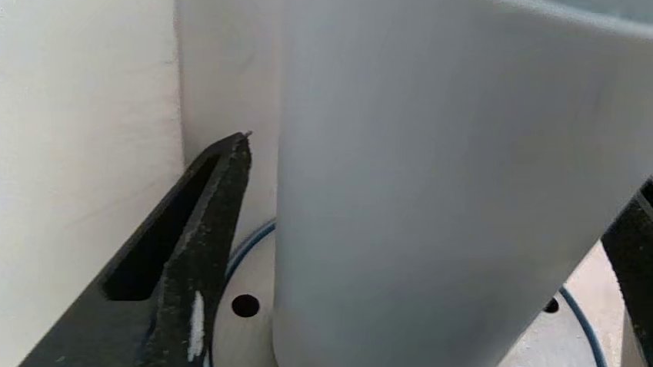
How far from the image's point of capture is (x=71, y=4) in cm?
10.1

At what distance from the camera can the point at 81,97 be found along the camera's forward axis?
0.112m

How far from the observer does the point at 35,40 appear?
0.103m

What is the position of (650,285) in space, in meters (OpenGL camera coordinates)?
(0.065, -0.021, -0.096)

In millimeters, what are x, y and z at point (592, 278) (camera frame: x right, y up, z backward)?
(144, -51, -260)

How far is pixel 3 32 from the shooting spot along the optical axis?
102 millimetres

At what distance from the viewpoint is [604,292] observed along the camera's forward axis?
0.251 meters

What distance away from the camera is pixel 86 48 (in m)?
0.107

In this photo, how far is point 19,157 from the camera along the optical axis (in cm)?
12.0

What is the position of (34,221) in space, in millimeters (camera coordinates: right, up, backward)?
(-73, -10, -135)

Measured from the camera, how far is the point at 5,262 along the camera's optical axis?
0.146 m

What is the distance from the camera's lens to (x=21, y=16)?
10.0 centimetres
